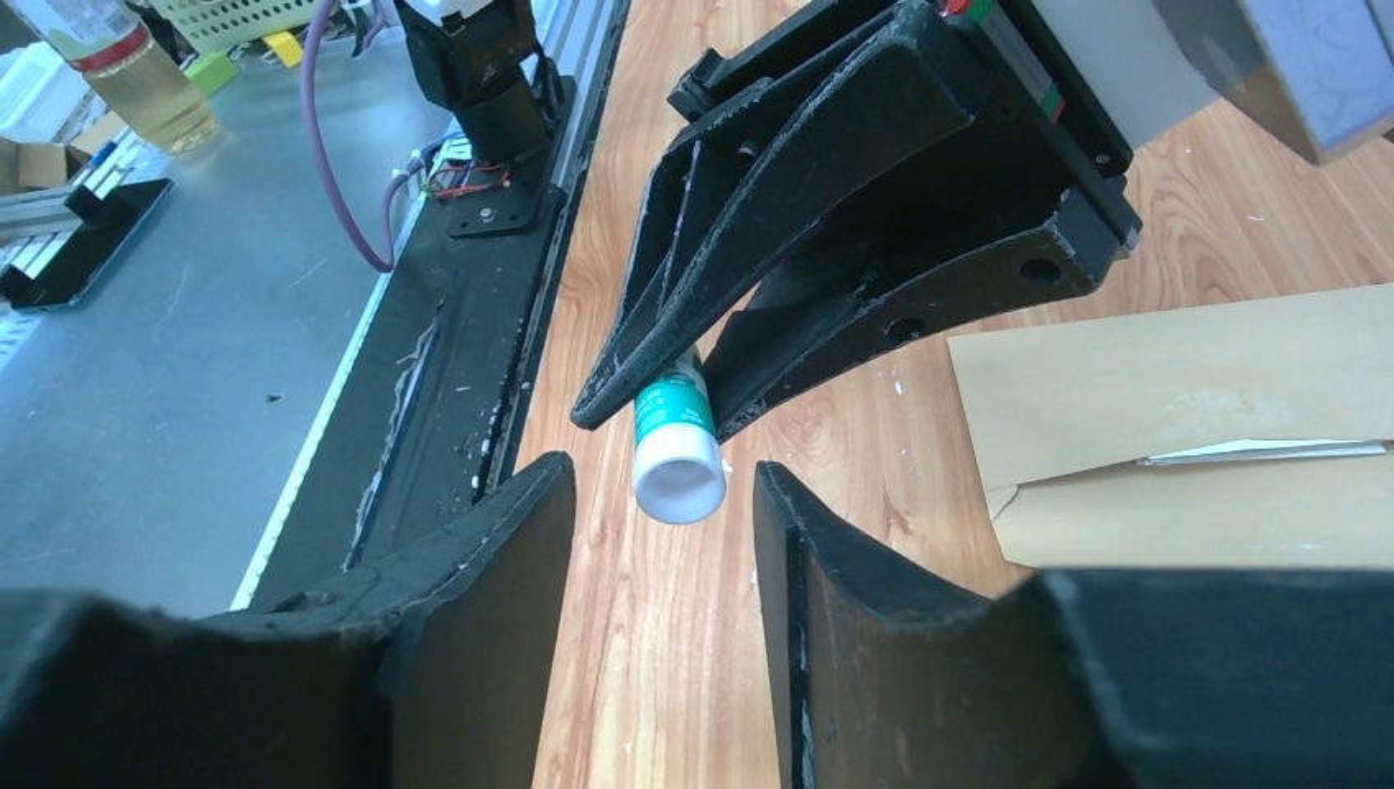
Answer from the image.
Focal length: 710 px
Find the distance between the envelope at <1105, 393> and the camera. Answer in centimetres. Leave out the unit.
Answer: 33.8
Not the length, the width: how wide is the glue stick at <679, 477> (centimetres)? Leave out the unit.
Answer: 1.7
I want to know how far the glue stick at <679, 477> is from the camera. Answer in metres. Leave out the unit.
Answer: 0.149
